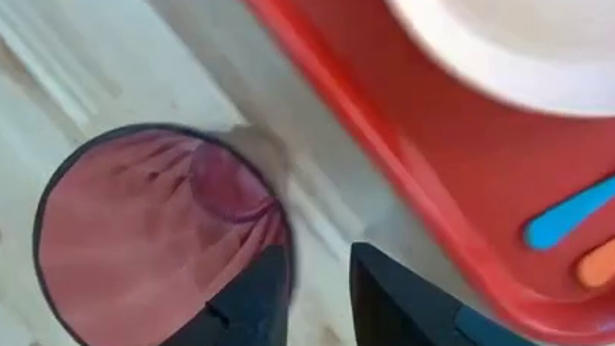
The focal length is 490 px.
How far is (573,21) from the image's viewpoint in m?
0.28

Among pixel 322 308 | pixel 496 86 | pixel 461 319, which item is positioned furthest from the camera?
pixel 322 308

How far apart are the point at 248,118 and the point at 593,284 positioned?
0.24 metres

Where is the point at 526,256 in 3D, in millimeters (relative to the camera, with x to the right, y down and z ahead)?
(138, 53, 317)

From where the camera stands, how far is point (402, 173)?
0.29 metres

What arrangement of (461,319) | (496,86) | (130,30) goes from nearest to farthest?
1. (461,319)
2. (496,86)
3. (130,30)

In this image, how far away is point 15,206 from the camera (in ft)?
1.05

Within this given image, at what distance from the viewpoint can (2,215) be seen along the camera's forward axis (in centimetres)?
32.2

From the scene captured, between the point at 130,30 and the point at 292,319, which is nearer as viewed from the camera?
the point at 130,30

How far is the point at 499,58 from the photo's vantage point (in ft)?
0.91

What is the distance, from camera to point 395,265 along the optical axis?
0.309 ft

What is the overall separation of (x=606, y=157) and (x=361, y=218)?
151mm

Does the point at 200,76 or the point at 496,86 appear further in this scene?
the point at 200,76

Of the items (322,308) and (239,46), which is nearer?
(239,46)

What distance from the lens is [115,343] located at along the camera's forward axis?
333mm

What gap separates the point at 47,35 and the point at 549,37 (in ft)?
0.99

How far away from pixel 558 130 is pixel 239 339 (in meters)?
0.29

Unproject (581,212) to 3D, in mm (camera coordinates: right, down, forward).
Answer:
(167, 24, 309)

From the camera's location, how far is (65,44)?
30.2 cm

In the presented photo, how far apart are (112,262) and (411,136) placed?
21.4 cm

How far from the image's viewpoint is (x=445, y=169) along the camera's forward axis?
1.013ft

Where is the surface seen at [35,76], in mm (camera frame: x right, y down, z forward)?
(-176, -63, 305)

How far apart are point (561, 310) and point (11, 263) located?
0.37 m
